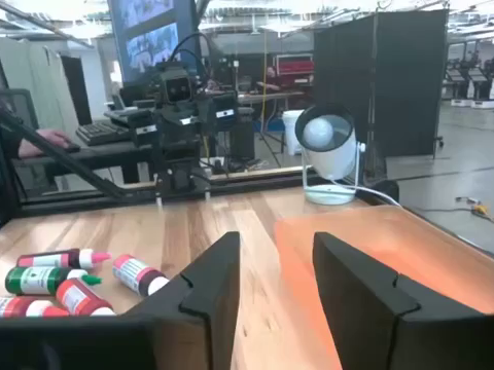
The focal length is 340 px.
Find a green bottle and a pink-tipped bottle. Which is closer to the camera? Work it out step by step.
Green bottle: at (30, 281), depth: about 41.0 cm
Pink-tipped bottle: at (75, 258), depth: about 45.2 cm
Compare the depths: 41.0 < 45.2
Answer: green bottle
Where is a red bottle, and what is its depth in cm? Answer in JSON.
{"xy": [77, 298], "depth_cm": 36.0}
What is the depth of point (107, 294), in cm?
42.5
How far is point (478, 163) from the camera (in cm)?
363.7
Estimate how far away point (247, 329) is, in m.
0.351
